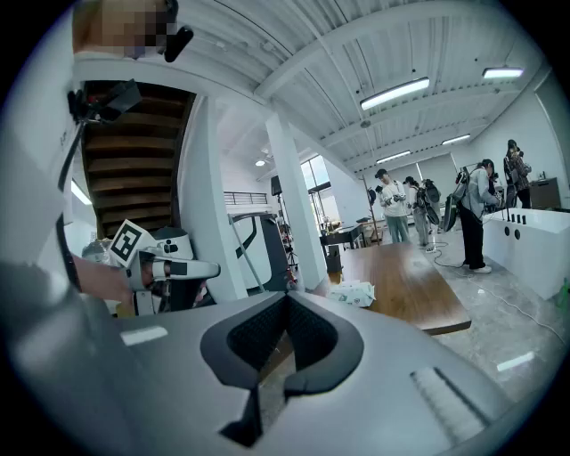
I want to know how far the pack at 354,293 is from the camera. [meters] ~0.419 m
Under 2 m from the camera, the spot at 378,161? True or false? false
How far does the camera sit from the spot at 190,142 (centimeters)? ~133.8 cm
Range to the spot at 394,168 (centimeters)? ~387.3 cm
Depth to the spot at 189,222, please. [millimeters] ~1556 mm
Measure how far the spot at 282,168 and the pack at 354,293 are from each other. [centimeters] ~148.3 cm
